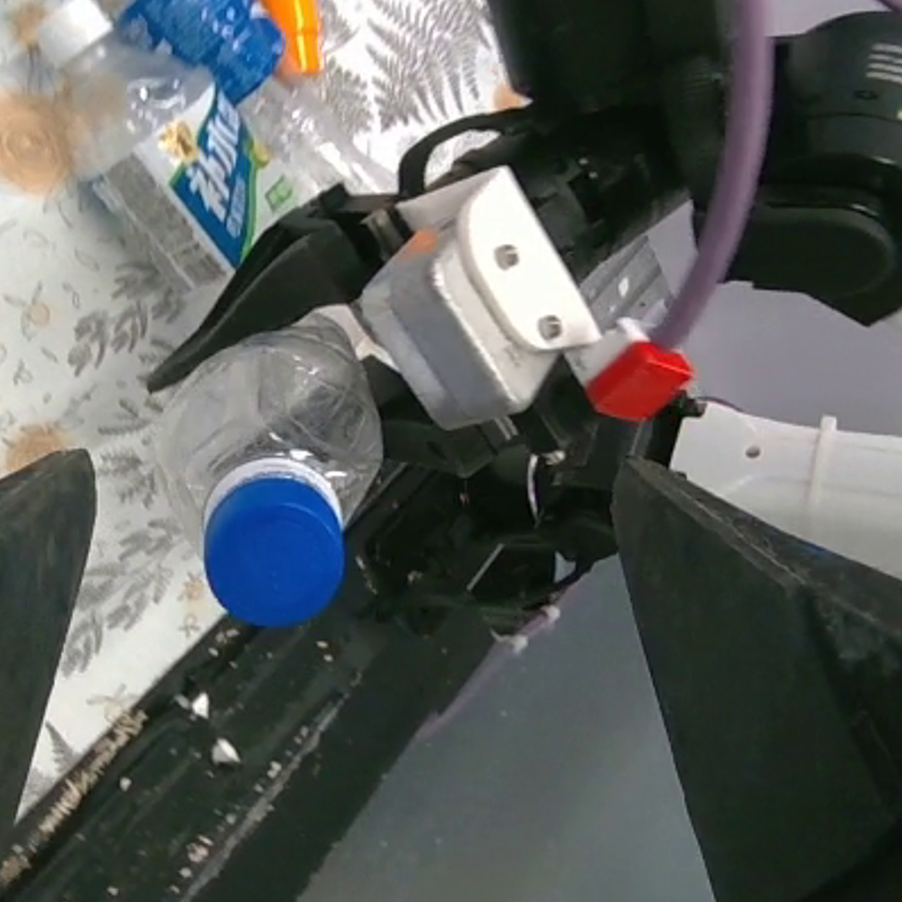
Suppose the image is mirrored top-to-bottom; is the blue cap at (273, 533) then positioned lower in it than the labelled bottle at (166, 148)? No.
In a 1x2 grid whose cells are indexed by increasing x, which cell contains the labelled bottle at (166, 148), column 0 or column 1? Column 0.
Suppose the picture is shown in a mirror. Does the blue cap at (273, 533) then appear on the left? No.
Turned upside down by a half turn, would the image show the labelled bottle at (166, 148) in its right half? Yes.
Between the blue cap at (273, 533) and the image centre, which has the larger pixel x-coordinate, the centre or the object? The centre.
